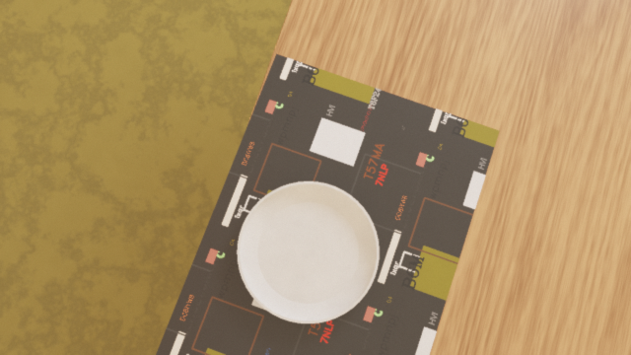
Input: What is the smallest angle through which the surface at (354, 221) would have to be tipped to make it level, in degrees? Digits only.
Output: 21
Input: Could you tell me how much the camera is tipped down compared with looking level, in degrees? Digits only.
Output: 78
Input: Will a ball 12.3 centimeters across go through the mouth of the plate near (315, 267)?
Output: Yep
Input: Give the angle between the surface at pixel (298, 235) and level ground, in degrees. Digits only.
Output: 0
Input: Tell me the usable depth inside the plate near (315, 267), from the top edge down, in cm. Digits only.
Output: 2.1
